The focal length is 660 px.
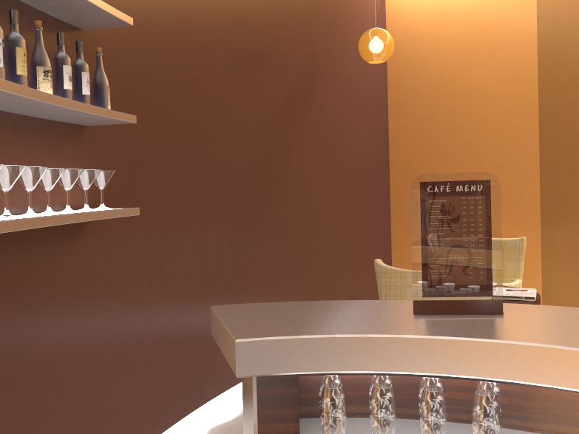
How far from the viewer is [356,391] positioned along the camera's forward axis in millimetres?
1892

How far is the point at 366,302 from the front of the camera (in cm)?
216

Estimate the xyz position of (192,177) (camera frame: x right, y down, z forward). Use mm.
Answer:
(-610, -251, 4111)

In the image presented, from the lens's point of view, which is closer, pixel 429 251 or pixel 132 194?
pixel 429 251

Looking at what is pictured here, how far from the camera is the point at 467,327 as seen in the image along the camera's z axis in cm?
176

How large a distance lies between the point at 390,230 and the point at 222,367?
3.02m

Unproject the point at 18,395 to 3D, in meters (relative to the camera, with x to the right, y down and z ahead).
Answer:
(-1.02, 0.68, 2.48)

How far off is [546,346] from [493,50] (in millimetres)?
5170

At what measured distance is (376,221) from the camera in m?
6.67

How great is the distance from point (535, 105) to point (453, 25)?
114cm

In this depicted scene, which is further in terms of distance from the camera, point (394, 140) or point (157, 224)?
point (394, 140)

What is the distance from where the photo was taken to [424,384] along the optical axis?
5.79 feet

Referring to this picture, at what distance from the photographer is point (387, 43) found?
210 inches

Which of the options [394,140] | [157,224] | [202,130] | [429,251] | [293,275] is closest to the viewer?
[429,251]

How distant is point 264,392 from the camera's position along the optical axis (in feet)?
5.78

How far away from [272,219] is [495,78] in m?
2.69

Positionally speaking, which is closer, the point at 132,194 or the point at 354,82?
the point at 132,194

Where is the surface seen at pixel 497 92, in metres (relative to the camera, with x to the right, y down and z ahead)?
(1.96, -1.18, 6.19)

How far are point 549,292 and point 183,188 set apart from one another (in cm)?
372

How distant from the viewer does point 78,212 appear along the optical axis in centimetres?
251

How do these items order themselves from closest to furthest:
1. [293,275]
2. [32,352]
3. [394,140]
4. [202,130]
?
1. [32,352]
2. [202,130]
3. [293,275]
4. [394,140]

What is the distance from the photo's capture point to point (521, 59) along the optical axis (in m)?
6.04

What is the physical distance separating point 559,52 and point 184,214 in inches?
151
